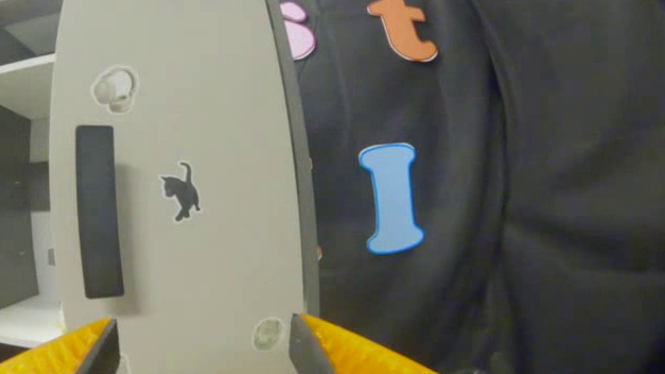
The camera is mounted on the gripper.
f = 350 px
The depth at the shoe cabinet at <4, 99> is thirty-seven centimetres.
Point <190, 168> sits thirty centimetres from the camera.
The distance from the shoe cabinet at <4, 99> to point <187, 74> is forty-four centimetres.
The distance from the camera to point <49, 101> is forty-five centimetres.
